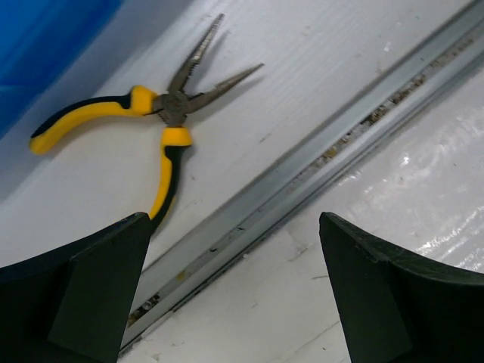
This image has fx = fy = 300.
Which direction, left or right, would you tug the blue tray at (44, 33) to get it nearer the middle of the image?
Right

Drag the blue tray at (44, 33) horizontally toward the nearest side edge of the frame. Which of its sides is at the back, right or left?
Right

